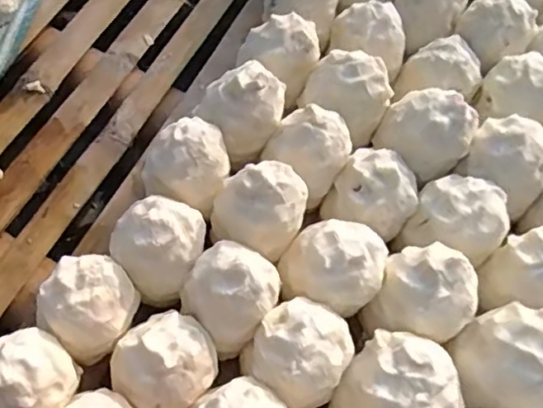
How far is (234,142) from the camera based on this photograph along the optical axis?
1.940ft

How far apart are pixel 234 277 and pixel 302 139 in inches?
5.98

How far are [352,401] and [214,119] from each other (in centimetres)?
28.0

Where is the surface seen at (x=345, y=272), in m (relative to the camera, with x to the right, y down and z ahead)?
(0.058, 0.056, 0.518)

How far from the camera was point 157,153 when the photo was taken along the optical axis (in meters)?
0.55

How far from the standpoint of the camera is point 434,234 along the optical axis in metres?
0.56

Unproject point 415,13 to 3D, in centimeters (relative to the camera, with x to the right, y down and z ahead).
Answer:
(15.5, -21.3, 68.1)

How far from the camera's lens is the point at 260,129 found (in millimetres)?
585

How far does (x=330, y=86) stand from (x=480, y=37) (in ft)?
0.62

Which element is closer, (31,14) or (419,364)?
(419,364)

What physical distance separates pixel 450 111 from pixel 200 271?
0.28 meters

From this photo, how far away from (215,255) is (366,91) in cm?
21.9

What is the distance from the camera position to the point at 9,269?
59.1 centimetres

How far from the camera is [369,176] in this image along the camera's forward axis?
1.846 ft

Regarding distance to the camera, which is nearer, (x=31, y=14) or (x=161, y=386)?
(x=161, y=386)

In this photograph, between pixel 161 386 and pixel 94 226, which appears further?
pixel 94 226

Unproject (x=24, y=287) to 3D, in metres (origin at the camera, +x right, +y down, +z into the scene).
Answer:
(-0.259, 0.086, 0.595)

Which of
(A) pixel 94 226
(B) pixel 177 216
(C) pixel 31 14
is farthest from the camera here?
(C) pixel 31 14

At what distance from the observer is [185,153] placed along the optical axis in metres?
0.54

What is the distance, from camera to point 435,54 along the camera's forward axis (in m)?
0.64

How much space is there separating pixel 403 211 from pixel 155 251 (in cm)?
23.3

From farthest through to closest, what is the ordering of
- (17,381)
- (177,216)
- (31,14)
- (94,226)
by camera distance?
(31,14) → (94,226) → (177,216) → (17,381)

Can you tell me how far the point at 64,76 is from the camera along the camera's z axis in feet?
2.29
